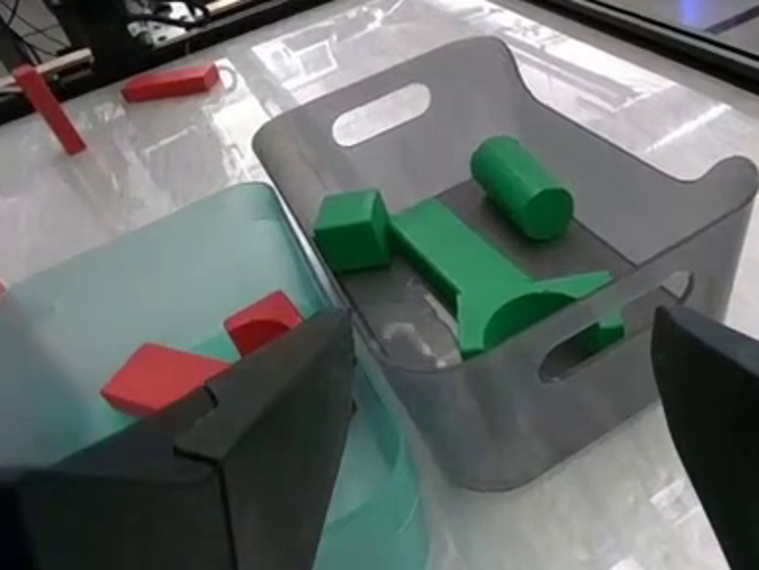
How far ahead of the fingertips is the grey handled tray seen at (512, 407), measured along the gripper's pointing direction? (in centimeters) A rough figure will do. 6 centimeters
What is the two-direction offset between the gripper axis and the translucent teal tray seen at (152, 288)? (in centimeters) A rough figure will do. left: 15 centimeters; down: 8 centimeters
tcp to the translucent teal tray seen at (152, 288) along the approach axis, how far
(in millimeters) 166 millimeters
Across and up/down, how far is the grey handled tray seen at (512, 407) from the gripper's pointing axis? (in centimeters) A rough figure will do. right: 1 centimeter; down: 6 centimeters
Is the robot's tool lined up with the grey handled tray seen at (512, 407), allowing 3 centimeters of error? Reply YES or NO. NO
